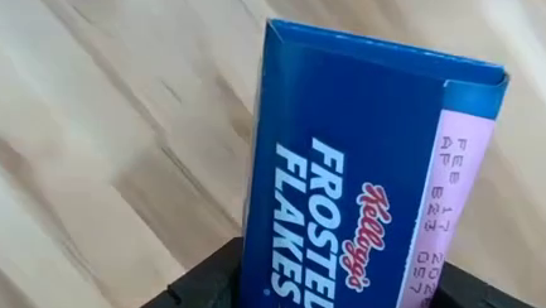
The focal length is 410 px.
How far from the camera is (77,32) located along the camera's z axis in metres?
0.231

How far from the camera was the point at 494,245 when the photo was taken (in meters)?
0.229

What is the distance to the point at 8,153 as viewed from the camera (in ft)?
0.780

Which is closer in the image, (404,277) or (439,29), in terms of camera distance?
(404,277)

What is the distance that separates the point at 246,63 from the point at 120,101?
7.4cm

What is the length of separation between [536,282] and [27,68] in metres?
0.317

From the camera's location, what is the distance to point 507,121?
22.4cm

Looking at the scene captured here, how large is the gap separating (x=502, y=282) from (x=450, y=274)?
18.9cm

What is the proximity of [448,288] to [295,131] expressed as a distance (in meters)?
0.039

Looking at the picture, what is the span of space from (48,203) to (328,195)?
0.221 meters

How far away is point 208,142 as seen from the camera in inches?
9.15

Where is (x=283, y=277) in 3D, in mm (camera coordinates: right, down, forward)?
(2, 23, 74)

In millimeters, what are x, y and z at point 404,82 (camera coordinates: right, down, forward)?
(22, -12, 67)

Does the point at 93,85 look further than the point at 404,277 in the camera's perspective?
Yes

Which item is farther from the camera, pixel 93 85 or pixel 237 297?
pixel 93 85

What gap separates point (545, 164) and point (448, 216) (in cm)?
19.5

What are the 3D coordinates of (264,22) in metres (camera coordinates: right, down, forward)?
(-0.005, -0.071, 0.226)

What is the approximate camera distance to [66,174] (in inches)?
9.34

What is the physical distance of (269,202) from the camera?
0.073 m

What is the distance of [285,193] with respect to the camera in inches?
2.85

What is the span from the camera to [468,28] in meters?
0.222
